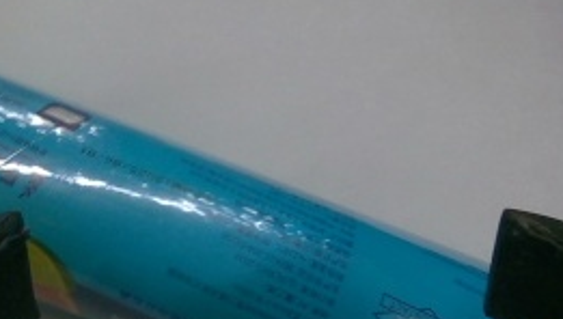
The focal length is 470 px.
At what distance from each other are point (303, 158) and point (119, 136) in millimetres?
108

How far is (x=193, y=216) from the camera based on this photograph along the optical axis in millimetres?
122

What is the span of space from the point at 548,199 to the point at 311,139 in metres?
0.128

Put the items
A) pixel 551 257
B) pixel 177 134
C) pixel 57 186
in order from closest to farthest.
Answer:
pixel 551 257 → pixel 57 186 → pixel 177 134

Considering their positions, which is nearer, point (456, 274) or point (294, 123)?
point (456, 274)

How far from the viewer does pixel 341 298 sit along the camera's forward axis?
0.124m

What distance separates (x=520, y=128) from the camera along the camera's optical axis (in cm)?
28.6

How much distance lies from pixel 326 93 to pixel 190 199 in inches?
5.64

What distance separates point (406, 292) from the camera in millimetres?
129

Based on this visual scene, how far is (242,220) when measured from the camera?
0.410ft

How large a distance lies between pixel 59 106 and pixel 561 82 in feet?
1.014

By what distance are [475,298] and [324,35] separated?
0.626 ft

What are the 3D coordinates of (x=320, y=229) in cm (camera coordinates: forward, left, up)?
(13.1, -1.0, -1.9)

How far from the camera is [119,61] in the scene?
220 mm

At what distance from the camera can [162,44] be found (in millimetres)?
236

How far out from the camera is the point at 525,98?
0.304 metres

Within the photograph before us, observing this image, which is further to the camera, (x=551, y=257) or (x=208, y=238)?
(x=208, y=238)

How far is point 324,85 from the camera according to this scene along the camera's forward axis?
10.06 inches

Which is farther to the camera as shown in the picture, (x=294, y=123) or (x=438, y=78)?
(x=438, y=78)

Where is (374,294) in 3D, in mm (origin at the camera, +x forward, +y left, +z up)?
(126, -24, -36)

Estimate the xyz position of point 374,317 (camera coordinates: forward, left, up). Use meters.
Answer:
(0.124, -0.024, -0.042)

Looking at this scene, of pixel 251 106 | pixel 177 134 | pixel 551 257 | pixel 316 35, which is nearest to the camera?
pixel 551 257

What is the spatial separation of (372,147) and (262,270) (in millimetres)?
132
